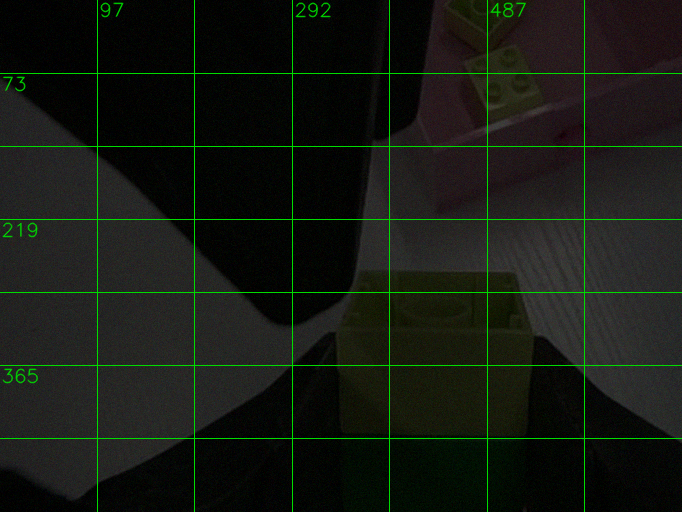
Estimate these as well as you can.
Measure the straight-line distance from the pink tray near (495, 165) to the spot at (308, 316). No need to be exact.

~11 inches.

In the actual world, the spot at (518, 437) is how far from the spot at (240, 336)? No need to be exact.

~11 inches.

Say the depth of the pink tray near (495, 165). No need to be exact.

~14 inches.

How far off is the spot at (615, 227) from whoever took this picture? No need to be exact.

~15 inches.

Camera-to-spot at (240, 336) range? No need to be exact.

~15 inches.

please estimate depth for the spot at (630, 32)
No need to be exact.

~16 inches.

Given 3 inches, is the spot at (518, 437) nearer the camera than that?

No.

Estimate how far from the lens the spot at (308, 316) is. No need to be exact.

~4 inches.

